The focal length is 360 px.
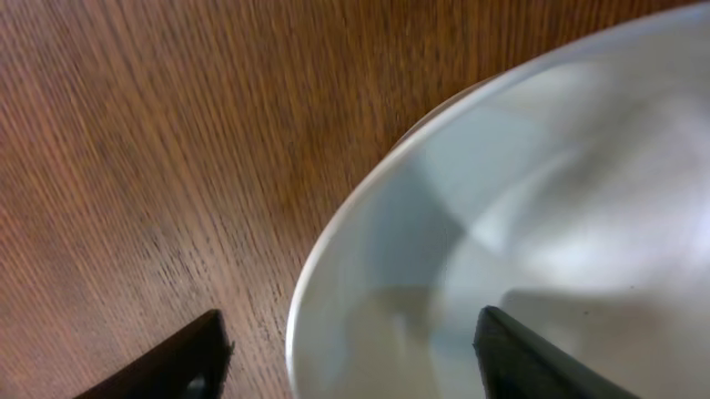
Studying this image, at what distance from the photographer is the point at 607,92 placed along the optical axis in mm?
80

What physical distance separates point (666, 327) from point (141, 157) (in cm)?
16.2

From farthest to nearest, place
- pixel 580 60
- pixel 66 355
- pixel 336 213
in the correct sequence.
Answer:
pixel 66 355 > pixel 336 213 > pixel 580 60

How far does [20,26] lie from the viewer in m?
0.087

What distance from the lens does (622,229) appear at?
0.096 meters

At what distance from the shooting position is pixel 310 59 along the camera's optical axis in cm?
8.7

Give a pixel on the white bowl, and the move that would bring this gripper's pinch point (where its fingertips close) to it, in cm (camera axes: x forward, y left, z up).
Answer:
[533,200], offset (-0.2, -4.7, 3.4)

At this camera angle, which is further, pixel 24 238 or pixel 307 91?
pixel 24 238

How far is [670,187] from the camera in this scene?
0.294 feet

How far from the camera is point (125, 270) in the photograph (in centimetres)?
11.9

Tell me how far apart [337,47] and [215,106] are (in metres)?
0.035

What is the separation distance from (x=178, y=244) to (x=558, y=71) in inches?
4.52

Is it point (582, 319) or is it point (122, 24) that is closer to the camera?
point (122, 24)

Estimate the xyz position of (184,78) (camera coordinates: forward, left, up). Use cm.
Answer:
(9.0, 4.3, 3.1)

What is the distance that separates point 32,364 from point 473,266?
0.175 meters

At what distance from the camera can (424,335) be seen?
0.115 meters

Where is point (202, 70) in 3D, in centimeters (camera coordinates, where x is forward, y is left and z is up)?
(8.9, 3.8, 3.2)

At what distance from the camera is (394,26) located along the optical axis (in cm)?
8.2
